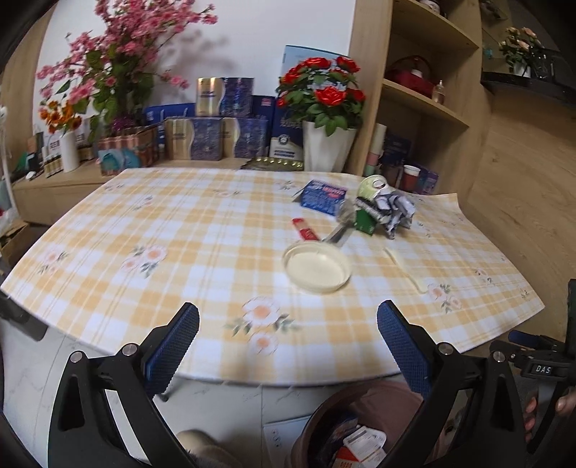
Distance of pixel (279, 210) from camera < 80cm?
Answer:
yes
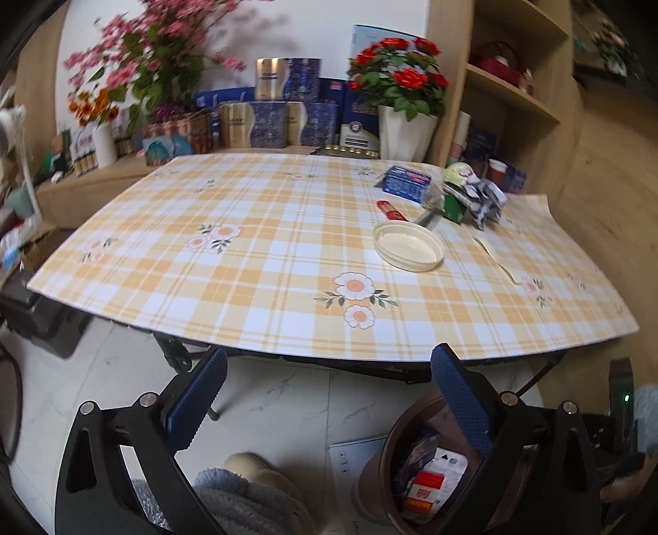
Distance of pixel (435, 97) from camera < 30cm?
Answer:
no
